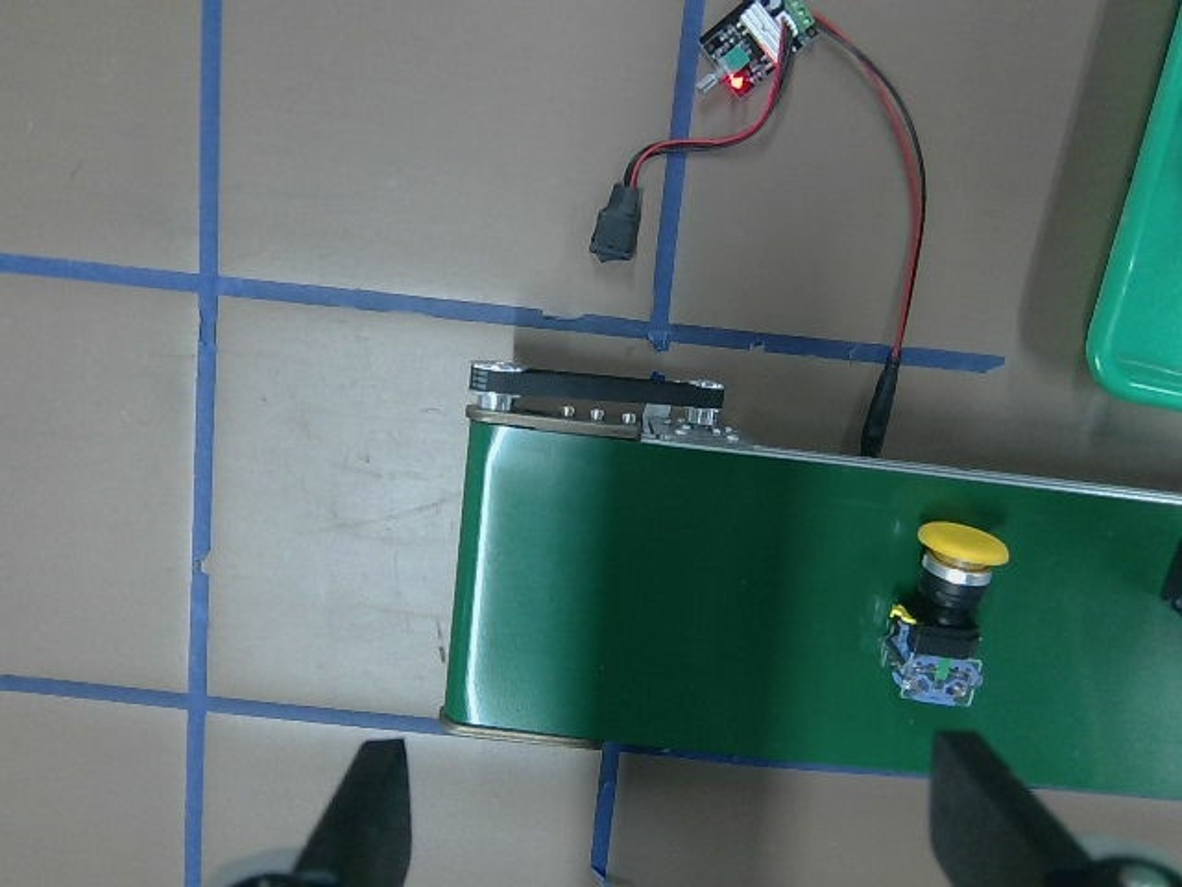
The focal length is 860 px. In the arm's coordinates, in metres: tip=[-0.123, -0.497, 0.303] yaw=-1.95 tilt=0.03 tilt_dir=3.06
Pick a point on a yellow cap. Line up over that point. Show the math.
Yellow cap: at (963, 546)
Going straight down, the gripper lands at: (622, 500)
Error right in the picture ≈ 0.153 m
Error up in the picture ≈ -0.021 m
Picture right, in the arm's axes = (cos(yaw), sin(yaw)) = (cos(-1.95), sin(-1.95)) = (-0.370, -0.929)
Picture up, in the arm's axes = (-sin(yaw), cos(yaw)) = (0.929, -0.370)
Move = error right × picture right + error up × picture up = 0.153 × (-0.370, -0.929) + (-0.021) × (0.929, -0.370) = (-0.076, -0.134) m
Goal = tip + move = (-0.123, -0.497) + (-0.076, -0.134) = (-0.199, -0.631) m
Distance to move = √((-0.076)² + (-0.134)²) = 0.154 m
Already lined up (within 0.02 m)? 0.154 ≥ 0.02, so no
